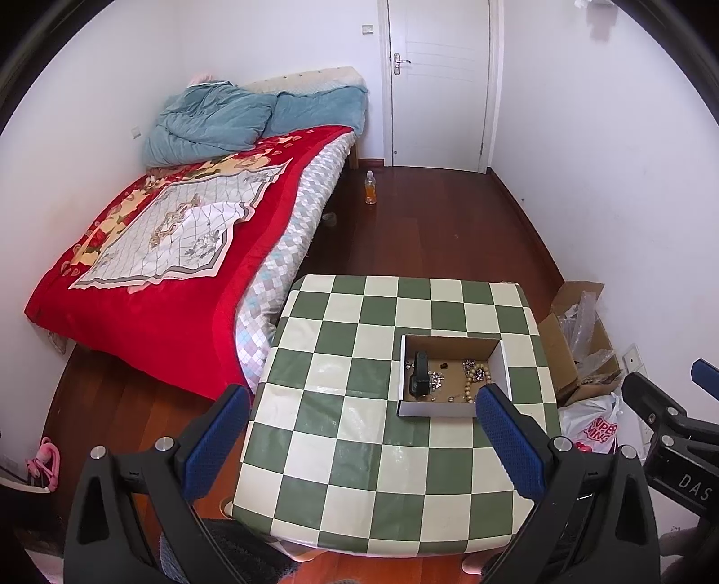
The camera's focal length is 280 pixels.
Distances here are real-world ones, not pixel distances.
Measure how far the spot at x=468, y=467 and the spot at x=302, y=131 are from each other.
1975 mm.
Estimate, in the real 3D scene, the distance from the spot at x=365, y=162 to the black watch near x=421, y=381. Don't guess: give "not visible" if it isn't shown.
2262 mm.
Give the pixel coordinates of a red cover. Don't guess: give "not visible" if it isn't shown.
x=148, y=270
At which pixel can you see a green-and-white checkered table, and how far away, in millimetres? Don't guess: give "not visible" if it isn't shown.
x=359, y=431, 418 mm
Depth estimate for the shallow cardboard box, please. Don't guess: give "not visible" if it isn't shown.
395 mm.
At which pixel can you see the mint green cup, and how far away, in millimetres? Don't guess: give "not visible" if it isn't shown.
not visible
